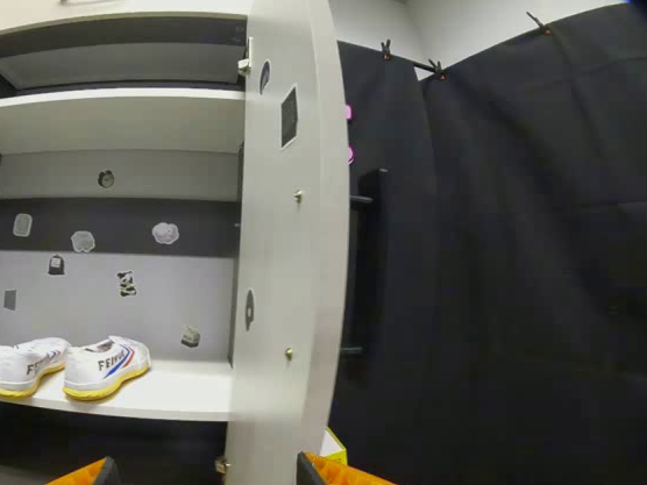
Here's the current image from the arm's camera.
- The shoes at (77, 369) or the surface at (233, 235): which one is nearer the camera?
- That would be the shoes at (77, 369).
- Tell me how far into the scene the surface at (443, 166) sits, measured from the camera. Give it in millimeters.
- I'd say 1238 millimeters.
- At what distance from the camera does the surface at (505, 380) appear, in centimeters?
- Approximately 87.7 centimeters.
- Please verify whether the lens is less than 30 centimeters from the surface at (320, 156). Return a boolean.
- True
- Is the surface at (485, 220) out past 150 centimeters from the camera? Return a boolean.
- False
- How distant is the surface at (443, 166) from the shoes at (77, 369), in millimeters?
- My estimate is 1246 millimeters.
